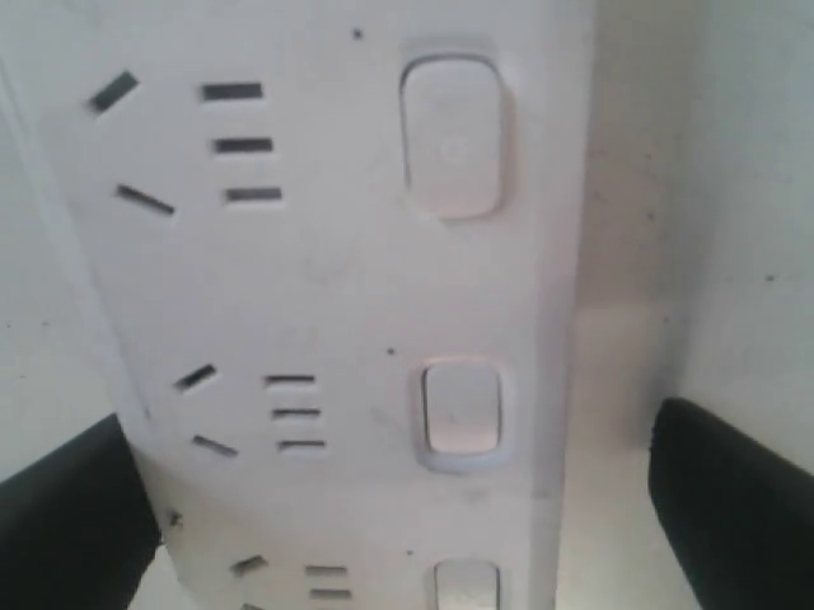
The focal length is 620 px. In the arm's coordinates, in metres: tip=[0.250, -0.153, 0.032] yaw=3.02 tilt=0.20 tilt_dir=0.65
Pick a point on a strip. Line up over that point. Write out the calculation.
Strip: at (332, 291)
Spot straight below the gripper: (413, 443)
Gap right in the image: about -0.008 m
Gap up in the image: about 0.044 m
Image right, in the arm's axes = (cos(yaw), sin(yaw)) = (cos(3.02), sin(3.02)) = (-0.993, 0.121)
Image up, in the arm's axes = (-sin(yaw), cos(yaw)) = (-0.121, -0.993)
Move = gap right * image right + gap up * image up = -0.008 * (-0.993, 0.121) + 0.044 * (-0.121, -0.993) = (0.003, -0.045) m
New position = tip + move = (0.250, -0.153) + (0.003, -0.045) = (0.253, -0.198) m
Distance to move = sqrt(0.003^2 + (-0.045)^2) = 0.045 m
Lined up before the move (within 0.02 m)? 0.045 >= 0.02, so no
